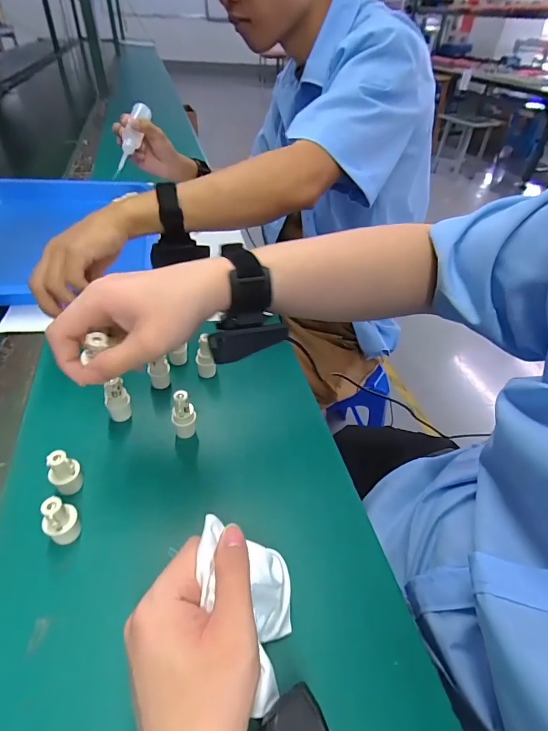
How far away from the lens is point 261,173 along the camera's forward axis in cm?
42.6

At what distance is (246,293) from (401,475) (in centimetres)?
32.0

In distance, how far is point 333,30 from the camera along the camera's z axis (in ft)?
1.781

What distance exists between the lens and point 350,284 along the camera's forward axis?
1.122ft

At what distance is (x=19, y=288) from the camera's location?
486 mm

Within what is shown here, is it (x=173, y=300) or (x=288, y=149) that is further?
(x=288, y=149)

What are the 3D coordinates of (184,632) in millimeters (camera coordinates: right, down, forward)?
(-47, 140, 199)

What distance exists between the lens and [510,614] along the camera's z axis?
0.224 meters

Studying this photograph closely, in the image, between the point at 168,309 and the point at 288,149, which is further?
the point at 288,149

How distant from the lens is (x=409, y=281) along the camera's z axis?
353mm

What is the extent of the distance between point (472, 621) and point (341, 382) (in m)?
0.503

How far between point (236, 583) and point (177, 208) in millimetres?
368

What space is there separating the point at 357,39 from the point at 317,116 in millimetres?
119

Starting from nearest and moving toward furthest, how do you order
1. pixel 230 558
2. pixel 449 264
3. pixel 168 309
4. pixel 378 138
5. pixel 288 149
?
pixel 230 558, pixel 168 309, pixel 449 264, pixel 288 149, pixel 378 138

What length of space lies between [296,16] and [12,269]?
0.664 meters

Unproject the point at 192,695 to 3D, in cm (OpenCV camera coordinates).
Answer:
(-3.9, 16.0, 18.4)

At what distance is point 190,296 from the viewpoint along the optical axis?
277 millimetres

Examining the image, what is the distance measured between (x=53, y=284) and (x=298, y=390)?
0.920ft

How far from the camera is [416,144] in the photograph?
0.611 meters

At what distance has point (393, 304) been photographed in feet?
1.194

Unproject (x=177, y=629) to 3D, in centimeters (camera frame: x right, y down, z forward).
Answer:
(-5.1, 13.9, 20.0)

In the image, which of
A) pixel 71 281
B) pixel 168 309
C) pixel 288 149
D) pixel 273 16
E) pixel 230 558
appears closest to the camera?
pixel 230 558
